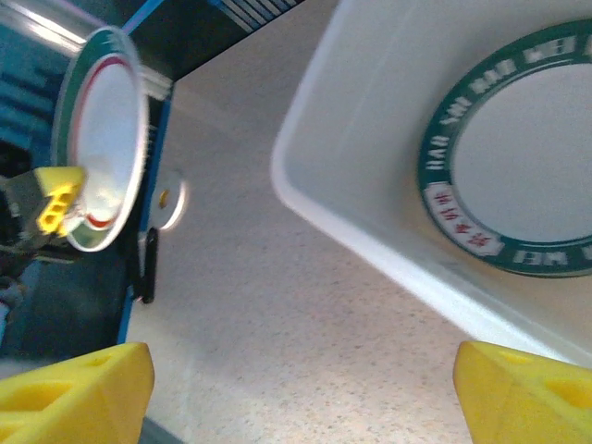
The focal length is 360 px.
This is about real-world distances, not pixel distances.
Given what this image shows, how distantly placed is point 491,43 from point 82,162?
0.39 meters

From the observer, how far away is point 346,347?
389 millimetres

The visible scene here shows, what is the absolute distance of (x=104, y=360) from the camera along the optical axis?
0.08m

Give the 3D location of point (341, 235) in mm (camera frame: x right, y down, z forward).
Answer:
(25, 5, 202)

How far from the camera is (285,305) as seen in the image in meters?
0.46

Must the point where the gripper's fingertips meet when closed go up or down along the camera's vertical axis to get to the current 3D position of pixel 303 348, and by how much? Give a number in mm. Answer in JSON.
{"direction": "down", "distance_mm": 110}

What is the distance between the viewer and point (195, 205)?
665 millimetres

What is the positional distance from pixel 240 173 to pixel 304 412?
362mm

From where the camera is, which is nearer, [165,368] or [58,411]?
[58,411]

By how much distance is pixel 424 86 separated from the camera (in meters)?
0.31

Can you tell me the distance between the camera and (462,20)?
0.29m

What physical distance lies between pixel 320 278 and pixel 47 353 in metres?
0.60

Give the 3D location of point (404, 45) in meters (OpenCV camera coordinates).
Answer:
(0.084, -0.140, 0.280)

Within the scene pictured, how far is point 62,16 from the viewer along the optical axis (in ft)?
2.23

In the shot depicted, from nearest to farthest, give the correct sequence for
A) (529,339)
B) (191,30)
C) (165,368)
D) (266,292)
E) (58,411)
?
1. (58,411)
2. (529,339)
3. (266,292)
4. (165,368)
5. (191,30)

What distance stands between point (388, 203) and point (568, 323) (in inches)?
6.51

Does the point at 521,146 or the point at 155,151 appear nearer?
the point at 521,146

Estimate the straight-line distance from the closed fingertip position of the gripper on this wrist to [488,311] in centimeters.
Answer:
9.2

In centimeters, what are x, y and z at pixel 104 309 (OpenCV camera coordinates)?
(-41.1, 17.8, 76.3)

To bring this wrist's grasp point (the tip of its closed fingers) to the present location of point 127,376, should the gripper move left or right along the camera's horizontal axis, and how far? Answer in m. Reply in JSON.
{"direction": "left", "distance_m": 0.040}

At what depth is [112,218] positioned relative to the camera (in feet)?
0.95

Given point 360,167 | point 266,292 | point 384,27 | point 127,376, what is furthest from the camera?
point 266,292

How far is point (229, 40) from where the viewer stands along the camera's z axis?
2.299 ft

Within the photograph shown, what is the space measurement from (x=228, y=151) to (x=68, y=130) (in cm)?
28.9

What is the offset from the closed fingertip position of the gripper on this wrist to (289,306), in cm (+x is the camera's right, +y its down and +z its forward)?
(-1.2, 6.7, 36.4)

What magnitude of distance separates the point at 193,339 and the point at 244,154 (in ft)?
1.02

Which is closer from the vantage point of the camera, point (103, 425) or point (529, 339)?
point (103, 425)
